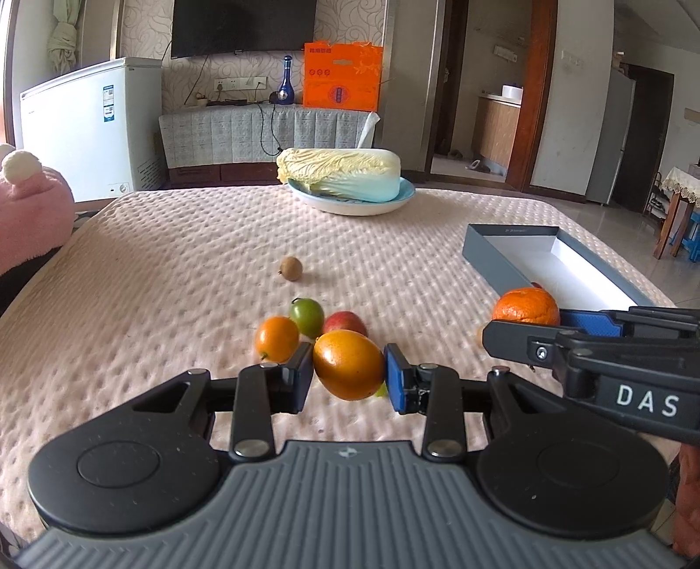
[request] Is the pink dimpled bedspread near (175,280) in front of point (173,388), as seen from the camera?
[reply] no
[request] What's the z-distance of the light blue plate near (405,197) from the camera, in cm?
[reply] 48.3 cm
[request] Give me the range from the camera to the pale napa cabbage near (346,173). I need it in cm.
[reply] 47.0 cm
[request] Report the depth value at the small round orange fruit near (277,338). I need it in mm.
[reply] 222 mm
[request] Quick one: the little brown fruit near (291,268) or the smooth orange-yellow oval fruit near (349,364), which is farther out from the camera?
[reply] the little brown fruit
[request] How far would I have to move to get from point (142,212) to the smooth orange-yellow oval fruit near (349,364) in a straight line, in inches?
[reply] 18.4 in
